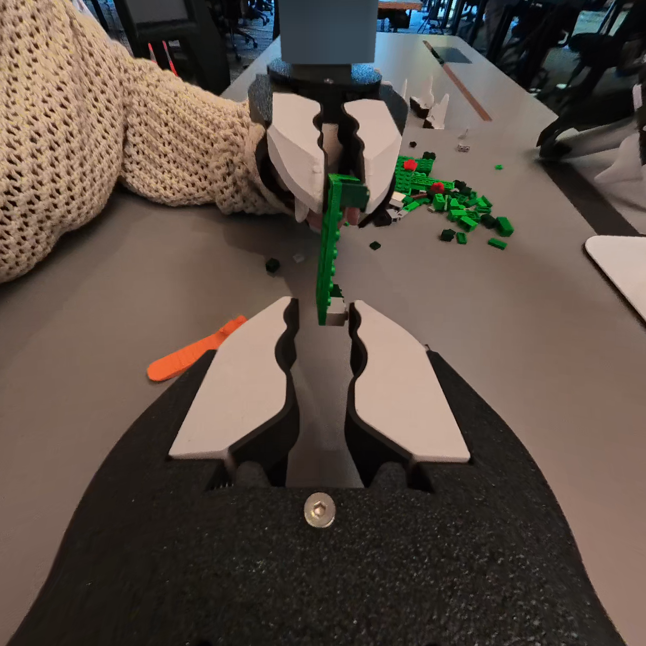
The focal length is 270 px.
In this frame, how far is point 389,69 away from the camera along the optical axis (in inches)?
31.70

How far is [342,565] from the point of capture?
4.3cm

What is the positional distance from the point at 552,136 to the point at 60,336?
0.59 metres

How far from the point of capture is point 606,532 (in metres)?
0.14

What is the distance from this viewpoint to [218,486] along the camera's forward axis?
0.199ft

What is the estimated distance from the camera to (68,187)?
0.728 feet

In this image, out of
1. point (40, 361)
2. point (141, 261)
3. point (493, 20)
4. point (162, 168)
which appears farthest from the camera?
point (493, 20)

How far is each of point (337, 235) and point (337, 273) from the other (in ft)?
0.43

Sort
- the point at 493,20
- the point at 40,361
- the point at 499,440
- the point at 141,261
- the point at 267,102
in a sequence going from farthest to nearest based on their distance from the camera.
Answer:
the point at 493,20 > the point at 141,261 > the point at 40,361 > the point at 267,102 > the point at 499,440

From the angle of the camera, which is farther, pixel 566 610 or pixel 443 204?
pixel 443 204

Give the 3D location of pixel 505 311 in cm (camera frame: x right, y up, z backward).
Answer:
(15.1, 1.0, -22.4)

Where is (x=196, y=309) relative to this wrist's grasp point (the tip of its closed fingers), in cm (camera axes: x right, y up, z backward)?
(-10.1, 0.1, -7.3)

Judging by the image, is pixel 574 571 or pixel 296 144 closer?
pixel 574 571

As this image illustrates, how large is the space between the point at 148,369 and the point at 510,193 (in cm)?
42.8

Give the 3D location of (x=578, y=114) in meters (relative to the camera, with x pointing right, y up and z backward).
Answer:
(0.324, 0.264, -0.343)

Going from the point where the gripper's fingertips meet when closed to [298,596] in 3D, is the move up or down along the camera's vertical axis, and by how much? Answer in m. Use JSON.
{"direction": "down", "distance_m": 0.050}

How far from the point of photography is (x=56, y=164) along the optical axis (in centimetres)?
21.2

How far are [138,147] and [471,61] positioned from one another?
116.8 centimetres

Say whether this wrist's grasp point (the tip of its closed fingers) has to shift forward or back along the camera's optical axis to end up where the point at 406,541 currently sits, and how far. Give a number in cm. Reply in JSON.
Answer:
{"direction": "back", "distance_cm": 9.8}

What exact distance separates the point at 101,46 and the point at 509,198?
44.9 centimetres

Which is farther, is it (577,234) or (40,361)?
(577,234)

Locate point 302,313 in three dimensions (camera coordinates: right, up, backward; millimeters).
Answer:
(-17, 8, -217)

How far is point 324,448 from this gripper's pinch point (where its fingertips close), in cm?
8.4

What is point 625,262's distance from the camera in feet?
0.85

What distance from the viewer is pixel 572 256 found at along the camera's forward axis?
268 mm

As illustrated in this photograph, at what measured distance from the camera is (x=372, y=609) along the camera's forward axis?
3.9 centimetres

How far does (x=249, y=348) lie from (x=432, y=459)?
0.208 ft
